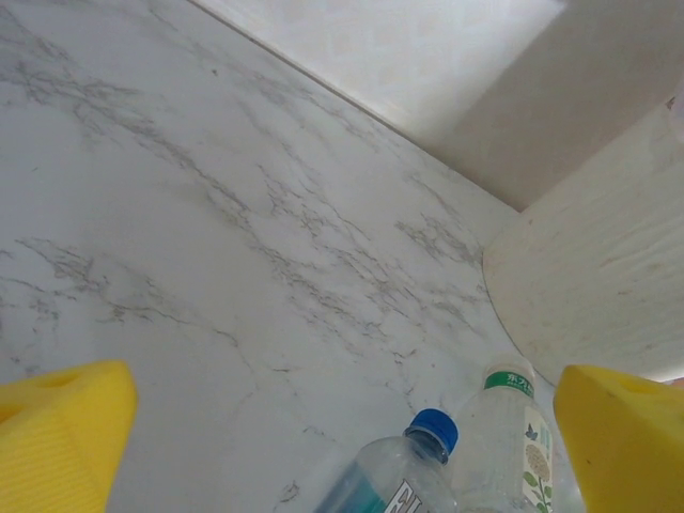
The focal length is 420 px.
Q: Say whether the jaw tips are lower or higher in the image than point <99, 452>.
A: higher
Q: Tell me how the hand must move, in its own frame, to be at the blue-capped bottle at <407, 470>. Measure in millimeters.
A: right by 34mm, down by 138mm, forward by 69mm
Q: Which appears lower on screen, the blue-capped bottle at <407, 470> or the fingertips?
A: the blue-capped bottle at <407, 470>
